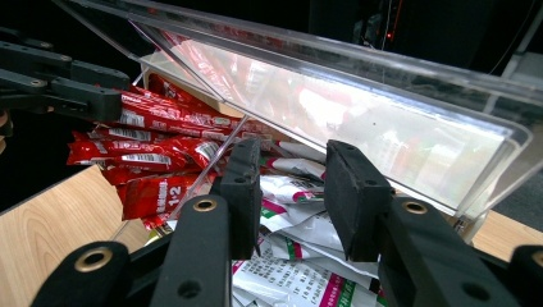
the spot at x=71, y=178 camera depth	0.500 meters
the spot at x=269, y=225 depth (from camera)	0.141 meters
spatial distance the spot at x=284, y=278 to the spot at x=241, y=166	0.086 meters
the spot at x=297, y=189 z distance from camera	0.149 meters
